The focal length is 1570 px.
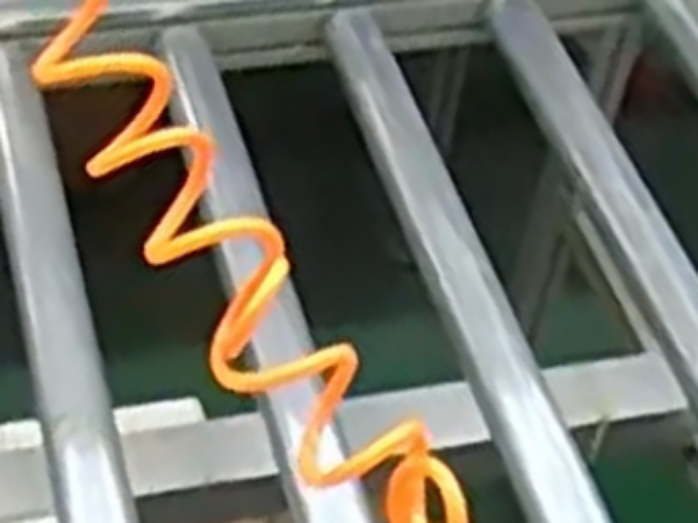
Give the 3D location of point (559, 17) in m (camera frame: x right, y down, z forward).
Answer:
(0.192, -0.224, 1.462)

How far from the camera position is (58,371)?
1.084 meters

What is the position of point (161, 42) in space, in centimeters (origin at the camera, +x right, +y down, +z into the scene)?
(-16.0, -18.8, 133.6)

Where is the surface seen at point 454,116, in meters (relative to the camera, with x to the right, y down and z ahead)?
(0.131, -0.182, 1.989)

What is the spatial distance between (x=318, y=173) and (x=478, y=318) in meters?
1.147

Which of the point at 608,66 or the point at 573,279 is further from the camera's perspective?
the point at 573,279

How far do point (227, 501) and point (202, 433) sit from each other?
5.9 centimetres

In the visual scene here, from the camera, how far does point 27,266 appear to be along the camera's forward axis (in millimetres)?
1130

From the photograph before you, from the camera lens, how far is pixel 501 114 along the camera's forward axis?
6.418ft

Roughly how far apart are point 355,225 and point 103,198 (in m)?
1.076

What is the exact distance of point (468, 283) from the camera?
1.195 meters

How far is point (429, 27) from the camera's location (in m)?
1.443

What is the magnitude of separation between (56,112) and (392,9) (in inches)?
12.83

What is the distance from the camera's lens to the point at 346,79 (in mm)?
1372

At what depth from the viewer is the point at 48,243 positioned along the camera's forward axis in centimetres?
115.5

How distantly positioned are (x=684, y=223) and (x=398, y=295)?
0.465 metres

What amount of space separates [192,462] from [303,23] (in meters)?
0.400

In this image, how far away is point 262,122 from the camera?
2254mm

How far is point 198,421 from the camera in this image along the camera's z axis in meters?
1.310
